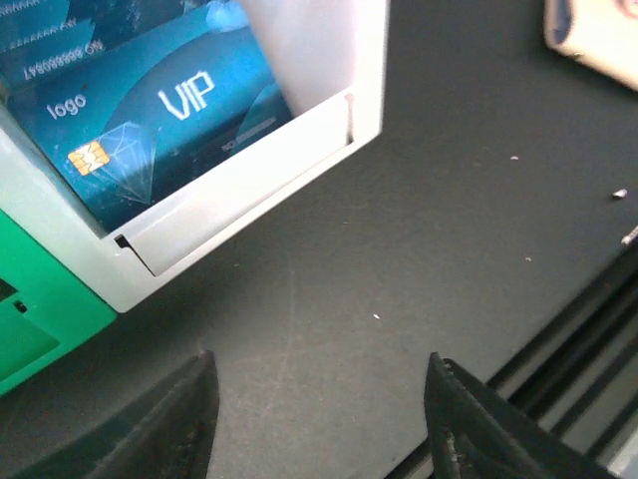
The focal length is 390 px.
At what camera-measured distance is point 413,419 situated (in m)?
0.195

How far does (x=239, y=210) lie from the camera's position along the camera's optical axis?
0.139 m

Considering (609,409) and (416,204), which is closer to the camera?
(416,204)

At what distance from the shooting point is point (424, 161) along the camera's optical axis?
8.30 inches

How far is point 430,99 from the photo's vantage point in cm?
21.6

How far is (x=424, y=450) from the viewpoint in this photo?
19.6 cm

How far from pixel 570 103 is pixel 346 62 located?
198 millimetres

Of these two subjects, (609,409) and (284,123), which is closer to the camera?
(284,123)

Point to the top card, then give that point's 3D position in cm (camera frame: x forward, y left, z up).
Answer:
(150, 120), at (14.4, 6.3, 4.5)

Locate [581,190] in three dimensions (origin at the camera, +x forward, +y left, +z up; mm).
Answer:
(255, -173, 35)

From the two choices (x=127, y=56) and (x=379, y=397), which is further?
(x=379, y=397)

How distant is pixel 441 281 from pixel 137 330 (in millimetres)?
148

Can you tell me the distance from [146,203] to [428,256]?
0.453 ft

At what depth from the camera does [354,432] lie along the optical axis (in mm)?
183

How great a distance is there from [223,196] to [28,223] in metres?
0.055

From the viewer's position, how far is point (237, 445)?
16.4 centimetres

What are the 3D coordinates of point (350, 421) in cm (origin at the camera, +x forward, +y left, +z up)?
(18.3, -1.4, -8.4)

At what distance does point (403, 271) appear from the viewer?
7.89 inches
